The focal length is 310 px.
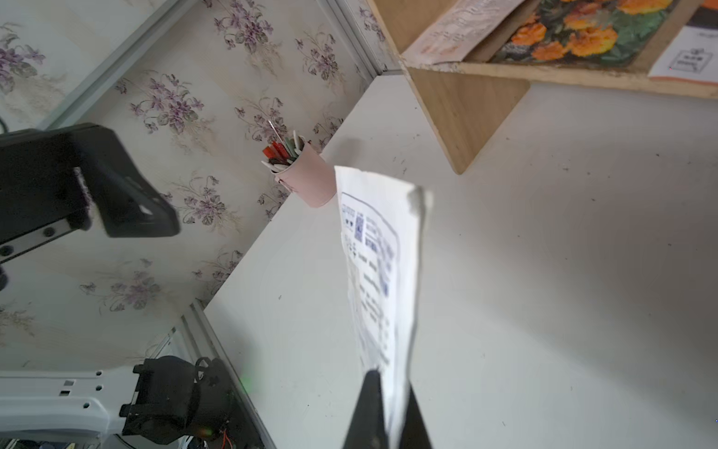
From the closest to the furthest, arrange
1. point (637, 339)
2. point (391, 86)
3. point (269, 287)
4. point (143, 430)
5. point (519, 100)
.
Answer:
point (637, 339), point (143, 430), point (519, 100), point (269, 287), point (391, 86)

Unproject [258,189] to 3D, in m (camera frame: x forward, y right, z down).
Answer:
(0.800, -0.248, -0.083)

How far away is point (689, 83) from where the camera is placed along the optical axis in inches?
6.34

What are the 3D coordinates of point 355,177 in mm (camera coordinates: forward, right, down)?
(102, -1, -15)

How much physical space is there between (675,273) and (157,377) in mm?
618

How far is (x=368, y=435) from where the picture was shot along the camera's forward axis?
71 millimetres

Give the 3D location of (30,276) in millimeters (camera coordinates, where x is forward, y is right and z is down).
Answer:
(598, -577, 83)

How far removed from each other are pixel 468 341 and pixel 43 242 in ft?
1.25

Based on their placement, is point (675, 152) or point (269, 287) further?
point (269, 287)

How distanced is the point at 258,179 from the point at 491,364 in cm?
64.9

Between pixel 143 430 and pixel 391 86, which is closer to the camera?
pixel 143 430

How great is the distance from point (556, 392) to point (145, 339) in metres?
0.80

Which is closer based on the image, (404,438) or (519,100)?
(404,438)

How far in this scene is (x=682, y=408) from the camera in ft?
0.81

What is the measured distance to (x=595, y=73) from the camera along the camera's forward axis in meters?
0.20

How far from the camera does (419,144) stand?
23.84 inches

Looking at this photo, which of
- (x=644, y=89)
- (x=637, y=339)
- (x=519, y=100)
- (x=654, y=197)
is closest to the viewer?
(x=644, y=89)

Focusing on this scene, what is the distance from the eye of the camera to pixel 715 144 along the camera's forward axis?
0.32 meters

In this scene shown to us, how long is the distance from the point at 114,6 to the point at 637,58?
0.75m

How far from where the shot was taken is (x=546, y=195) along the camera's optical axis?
15.89 inches

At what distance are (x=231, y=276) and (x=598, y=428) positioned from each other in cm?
68.4

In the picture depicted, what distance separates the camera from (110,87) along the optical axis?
0.59m

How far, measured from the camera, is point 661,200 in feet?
1.06
